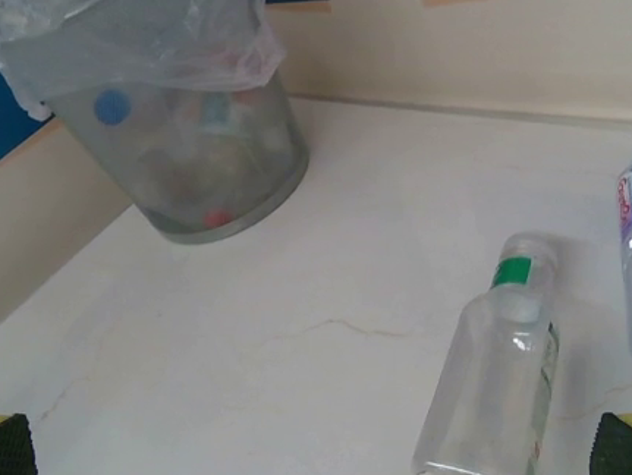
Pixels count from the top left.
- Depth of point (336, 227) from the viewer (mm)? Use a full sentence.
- Along the camera's viewing axis, point (336, 227) is 584 mm out.
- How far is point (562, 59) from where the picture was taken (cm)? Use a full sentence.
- In camera coordinates, point (562, 59) has a depth of 55.7 cm.
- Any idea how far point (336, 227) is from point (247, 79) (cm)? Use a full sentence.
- The distance separating point (336, 227) and point (247, 79) is roughly 16.9 cm.
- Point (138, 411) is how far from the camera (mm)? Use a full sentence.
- Point (138, 411) lies at roughly 505 mm from the camera.
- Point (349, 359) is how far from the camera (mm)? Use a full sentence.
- From the lens, point (349, 359) is about 460 mm away.
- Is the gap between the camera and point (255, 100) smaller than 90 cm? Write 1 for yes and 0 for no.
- 1
